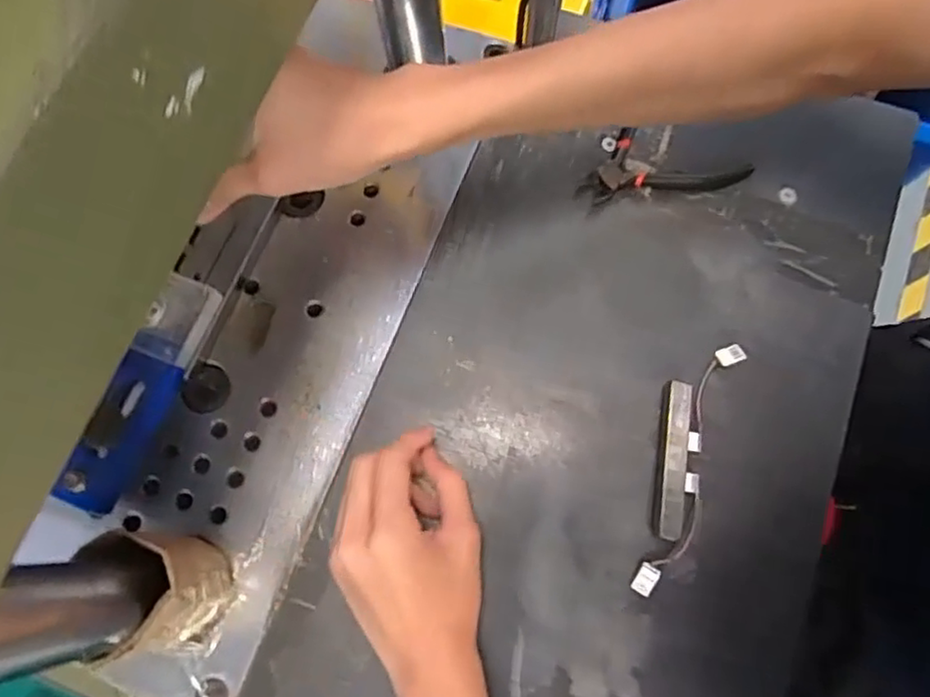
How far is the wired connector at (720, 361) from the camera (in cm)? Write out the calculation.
Edges: (739, 344), (687, 449)
Real span ≈ 7.6 cm
Span in pixels = sqrt((739 - 687)^2 + (449 - 344)^2) = 117 px
Focal length ≈ 650 px
Depth = focal length * real span / span in pixels = 650 * 7.6 / 117 = 42.2 cm
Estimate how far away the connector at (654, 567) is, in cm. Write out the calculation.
Edges: (699, 474), (638, 594)
Real span ≈ 8.3 cm
Span in pixels = sqrt((699 - 638)^2 + (594 - 474)^2) = 135 px
Depth = focal length * real span / span in pixels = 650 * 8.3 / 135 = 40.0 cm
